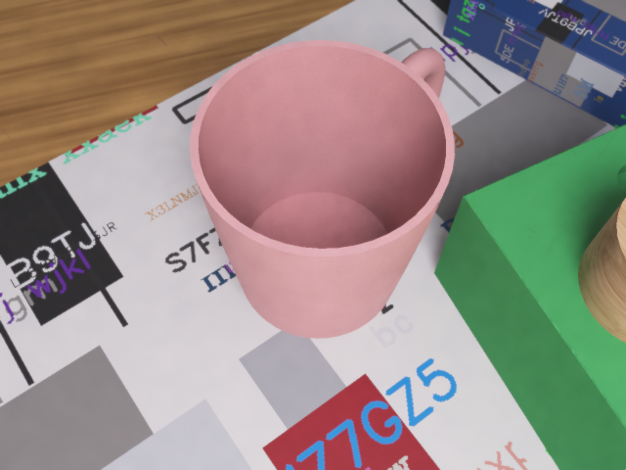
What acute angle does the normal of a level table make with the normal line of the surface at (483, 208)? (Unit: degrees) 0
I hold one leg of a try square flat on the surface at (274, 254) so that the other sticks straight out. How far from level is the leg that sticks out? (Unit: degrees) 3
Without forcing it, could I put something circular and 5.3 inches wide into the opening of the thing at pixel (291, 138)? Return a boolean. False
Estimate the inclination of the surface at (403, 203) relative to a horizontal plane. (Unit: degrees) 85
